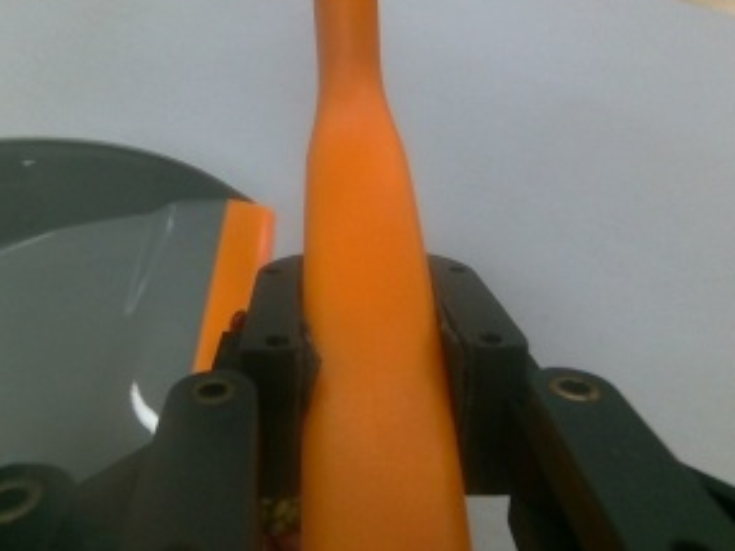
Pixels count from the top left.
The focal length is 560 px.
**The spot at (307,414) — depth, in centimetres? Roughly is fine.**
8 cm

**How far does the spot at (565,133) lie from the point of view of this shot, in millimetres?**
240 mm

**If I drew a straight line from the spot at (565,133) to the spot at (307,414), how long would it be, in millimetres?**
201 mm

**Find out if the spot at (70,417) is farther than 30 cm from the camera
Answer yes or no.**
No

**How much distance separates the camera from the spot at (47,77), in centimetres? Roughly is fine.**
24 cm

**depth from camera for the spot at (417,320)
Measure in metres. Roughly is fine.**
0.09 m

